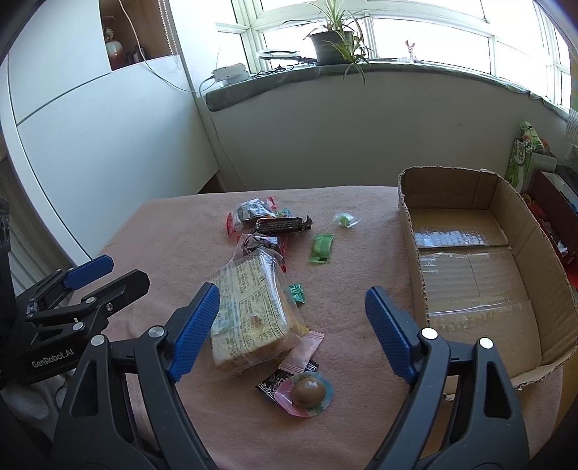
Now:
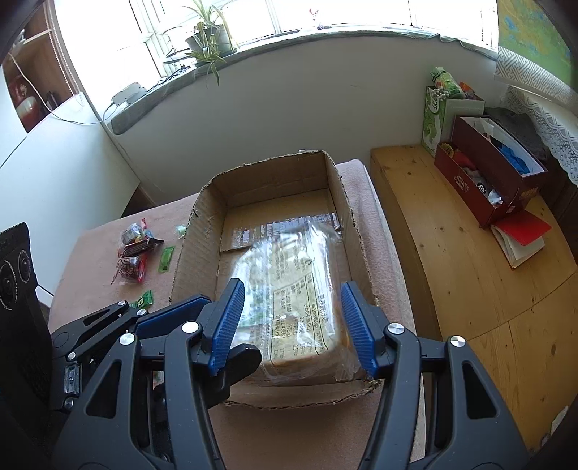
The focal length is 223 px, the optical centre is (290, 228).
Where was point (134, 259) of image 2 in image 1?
[272, 238]
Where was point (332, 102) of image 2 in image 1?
[440, 135]
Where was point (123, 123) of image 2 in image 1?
[221, 100]
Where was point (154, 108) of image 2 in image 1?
[263, 94]
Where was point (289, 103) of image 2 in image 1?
[404, 126]
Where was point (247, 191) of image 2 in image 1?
[427, 194]
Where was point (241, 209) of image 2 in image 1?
[417, 211]
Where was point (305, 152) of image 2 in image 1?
[485, 171]
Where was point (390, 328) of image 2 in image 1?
on the gripper
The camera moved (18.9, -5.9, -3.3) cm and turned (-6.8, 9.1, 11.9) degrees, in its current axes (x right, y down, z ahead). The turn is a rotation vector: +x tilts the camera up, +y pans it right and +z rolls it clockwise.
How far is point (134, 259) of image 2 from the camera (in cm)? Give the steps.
In image 1: (272, 238)
Lens distortion: too large to triangulate
Depth ≈ 28.9 cm
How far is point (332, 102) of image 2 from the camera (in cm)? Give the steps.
In image 1: (440, 135)
Lens distortion: too large to triangulate
Depth ≈ 61.4 cm
